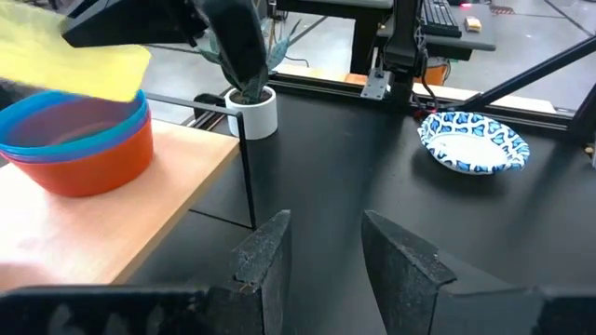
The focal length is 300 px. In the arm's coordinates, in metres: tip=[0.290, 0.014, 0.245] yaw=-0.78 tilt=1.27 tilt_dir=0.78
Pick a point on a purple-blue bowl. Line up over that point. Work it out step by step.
Purple-blue bowl: at (69, 117)
Where the gripper would land: below the image
Offset right in the image ≈ -0.239 m
Offset up in the image ≈ 0.193 m
Image right, in the arm's axes = (cos(yaw), sin(yaw)) = (cos(-0.78), sin(-0.78)) = (0.711, -0.703)
Image up, in the arm's axes = (-sin(yaw), cos(yaw)) = (0.703, 0.711)
Move = offset right * image right + offset up * image up = -0.239 * (0.711, -0.703) + 0.193 * (0.703, 0.711) = (-0.034, 0.305) m
New position = tip + move = (0.290, 0.014) + (-0.034, 0.305) = (0.256, 0.319) m
Distance to move = sqrt((-0.034)^2 + 0.305^2) = 0.307 m
Lined up already (within 0.02 m)? 0.307 >= 0.02, so no
